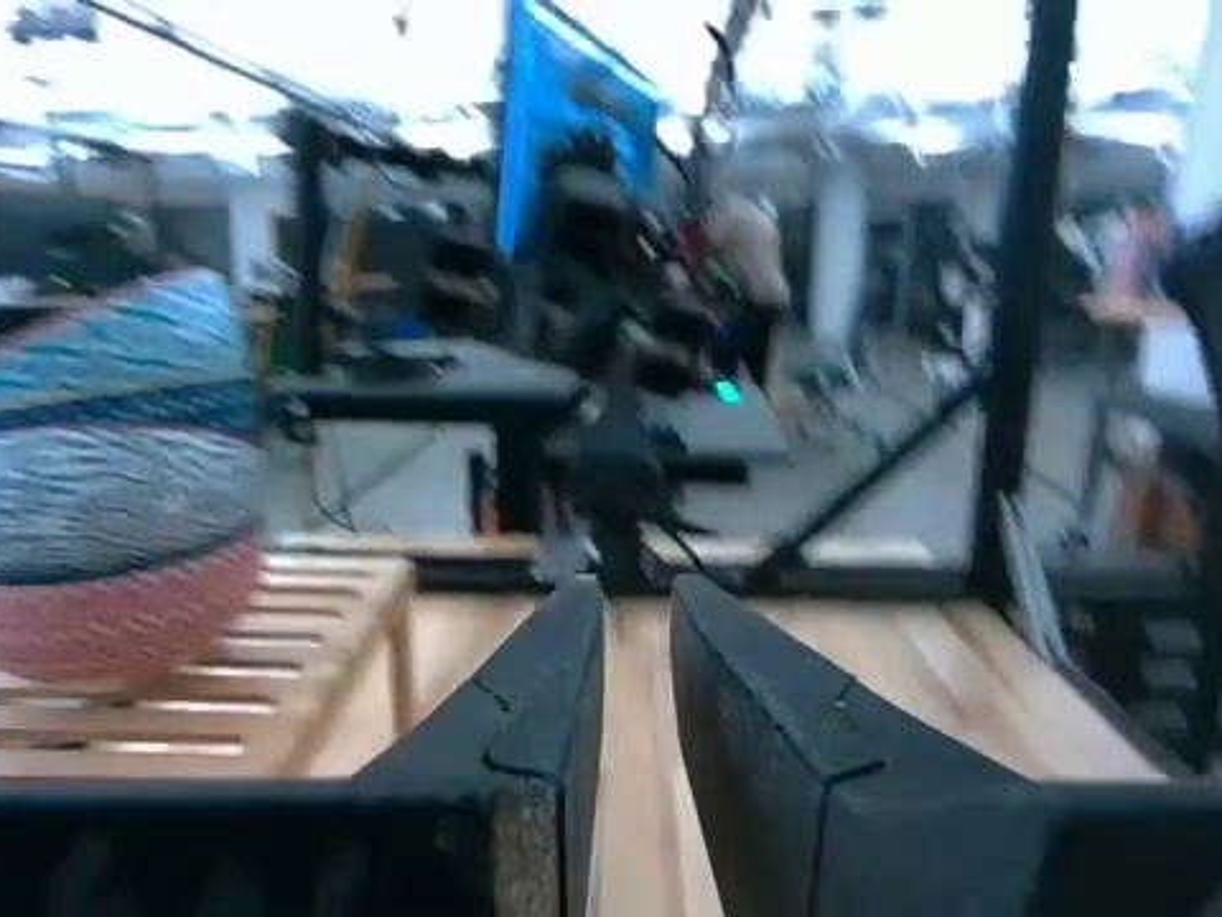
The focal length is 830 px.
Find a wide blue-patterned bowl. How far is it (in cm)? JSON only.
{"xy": [87, 467], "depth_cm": 26.8}
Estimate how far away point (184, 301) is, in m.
0.295
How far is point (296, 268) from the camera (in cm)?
131.7
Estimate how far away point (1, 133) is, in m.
4.087
